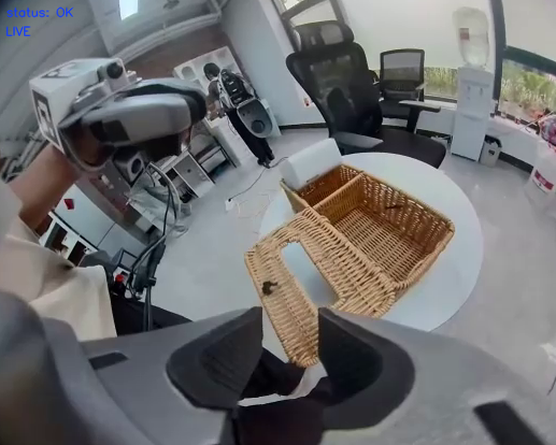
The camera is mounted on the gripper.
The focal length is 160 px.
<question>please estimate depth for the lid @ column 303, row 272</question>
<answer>31.6 centimetres.</answer>
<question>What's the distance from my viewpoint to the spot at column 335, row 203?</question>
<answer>30.7 centimetres.</answer>
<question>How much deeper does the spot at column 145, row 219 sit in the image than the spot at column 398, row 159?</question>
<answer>229.4 centimetres.</answer>
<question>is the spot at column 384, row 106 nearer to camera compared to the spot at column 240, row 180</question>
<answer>Yes.</answer>
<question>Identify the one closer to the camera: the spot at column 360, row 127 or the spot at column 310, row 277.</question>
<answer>The spot at column 310, row 277.</answer>
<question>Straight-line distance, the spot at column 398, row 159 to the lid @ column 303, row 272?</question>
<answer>42.0 centimetres.</answer>
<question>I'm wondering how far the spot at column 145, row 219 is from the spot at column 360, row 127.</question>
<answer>360.0 centimetres.</answer>
